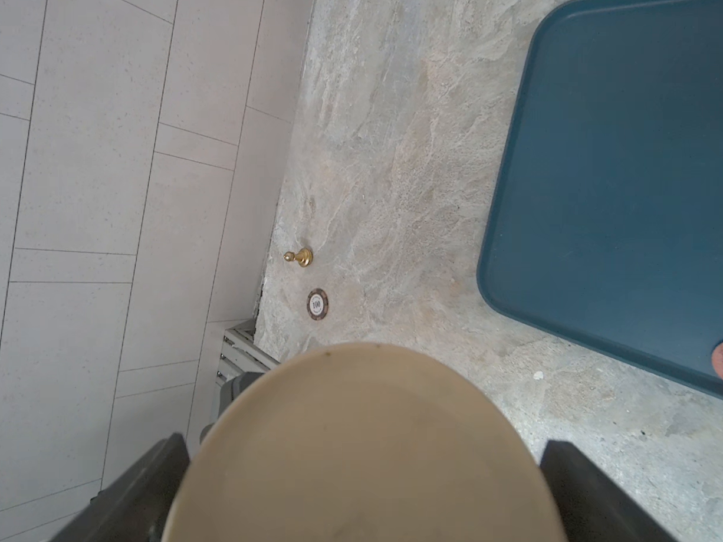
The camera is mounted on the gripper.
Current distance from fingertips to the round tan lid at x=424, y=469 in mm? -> 19
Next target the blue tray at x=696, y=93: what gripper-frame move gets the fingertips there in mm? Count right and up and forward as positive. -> +248, +42, +248
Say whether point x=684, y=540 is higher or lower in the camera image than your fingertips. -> lower
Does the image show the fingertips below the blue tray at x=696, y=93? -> yes
